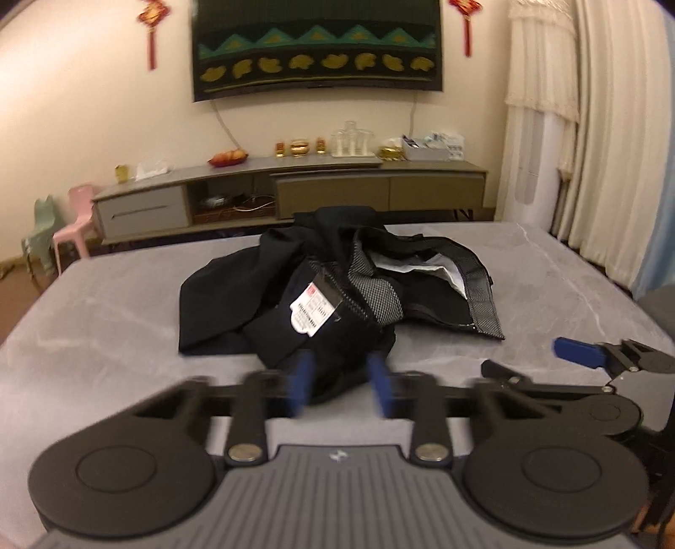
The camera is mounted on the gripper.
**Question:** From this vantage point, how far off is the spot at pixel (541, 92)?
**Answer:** 1.27 m

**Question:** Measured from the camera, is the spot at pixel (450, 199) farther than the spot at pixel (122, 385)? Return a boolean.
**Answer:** true

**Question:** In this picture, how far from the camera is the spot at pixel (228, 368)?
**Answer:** 0.40 m

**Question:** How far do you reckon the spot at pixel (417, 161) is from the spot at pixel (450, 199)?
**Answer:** 0.30 m

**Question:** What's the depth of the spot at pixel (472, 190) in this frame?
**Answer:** 1.62 m

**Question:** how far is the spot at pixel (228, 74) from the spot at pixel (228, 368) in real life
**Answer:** 1.69 m

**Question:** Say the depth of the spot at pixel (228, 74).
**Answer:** 1.39 m

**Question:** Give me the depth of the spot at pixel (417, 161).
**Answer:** 1.71 m

